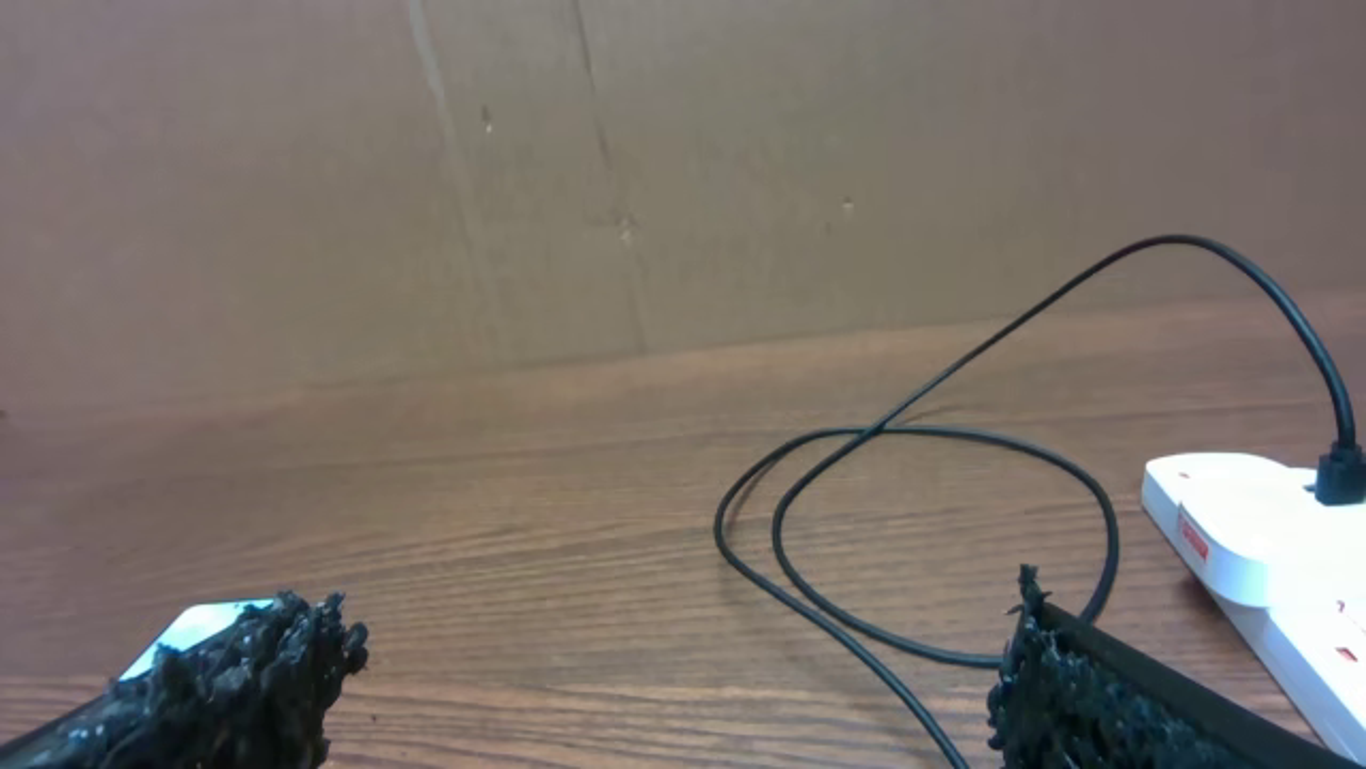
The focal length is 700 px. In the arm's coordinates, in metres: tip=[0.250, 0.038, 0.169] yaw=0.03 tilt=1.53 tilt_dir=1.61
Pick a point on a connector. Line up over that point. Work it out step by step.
Connector: at (1339, 488)
Spot straight below the gripper: below the image
Error right in the image ~ 0.226 m
Error up in the image ~ 0.142 m
Image right, in the arm's axes = (cos(yaw), sin(yaw)) = (cos(0.03), sin(0.03)) = (1.000, 0.030)
Image up, in the arm's axes = (-sin(yaw), cos(yaw)) = (-0.030, 1.000)
Move = error right * image right + error up * image up = 0.226 * (1.000, 0.030) + 0.142 * (-0.030, 1.000) = (0.222, 0.149) m
Goal = tip + move = (0.250, 0.038) + (0.222, 0.149) = (0.472, 0.187) m
Distance to move = sqrt(0.222**2 + 0.149**2) = 0.267 m
Lined up already (within 0.02 m)? 0.267 >= 0.02, so no
